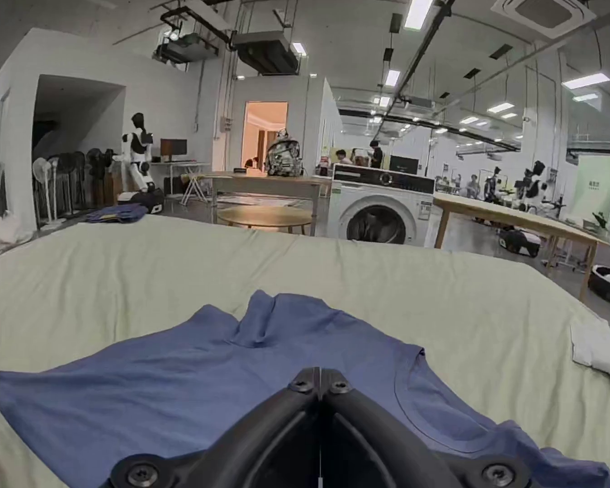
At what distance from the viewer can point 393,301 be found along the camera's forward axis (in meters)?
0.512

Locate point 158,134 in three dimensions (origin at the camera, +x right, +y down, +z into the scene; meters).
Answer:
(-3.196, -2.401, 4.713)

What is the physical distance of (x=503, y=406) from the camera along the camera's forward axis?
9.29 inches

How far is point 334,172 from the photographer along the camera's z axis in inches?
54.76

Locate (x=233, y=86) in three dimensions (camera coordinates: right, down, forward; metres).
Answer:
(-1.894, -4.079, 5.749)

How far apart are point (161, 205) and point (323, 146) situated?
4674mm

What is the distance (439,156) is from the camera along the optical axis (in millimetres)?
6617

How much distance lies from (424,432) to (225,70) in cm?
710.3

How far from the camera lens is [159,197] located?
3468 millimetres

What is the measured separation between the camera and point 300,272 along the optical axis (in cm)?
62.4

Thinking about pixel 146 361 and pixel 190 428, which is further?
pixel 146 361

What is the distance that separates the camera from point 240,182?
5.213ft

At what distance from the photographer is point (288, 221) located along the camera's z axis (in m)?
1.735

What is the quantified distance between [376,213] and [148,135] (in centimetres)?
355.1

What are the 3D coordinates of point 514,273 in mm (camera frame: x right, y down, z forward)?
(755, 99, 719)

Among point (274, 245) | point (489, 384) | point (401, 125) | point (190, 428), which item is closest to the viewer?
point (190, 428)

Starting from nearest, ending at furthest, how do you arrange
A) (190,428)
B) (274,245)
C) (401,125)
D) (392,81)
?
(190,428) → (274,245) → (392,81) → (401,125)

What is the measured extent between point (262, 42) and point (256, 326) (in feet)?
18.585

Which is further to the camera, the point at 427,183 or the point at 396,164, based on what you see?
the point at 396,164

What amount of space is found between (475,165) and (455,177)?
747 millimetres

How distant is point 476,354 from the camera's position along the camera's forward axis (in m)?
0.346

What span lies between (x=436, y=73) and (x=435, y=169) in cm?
323.0
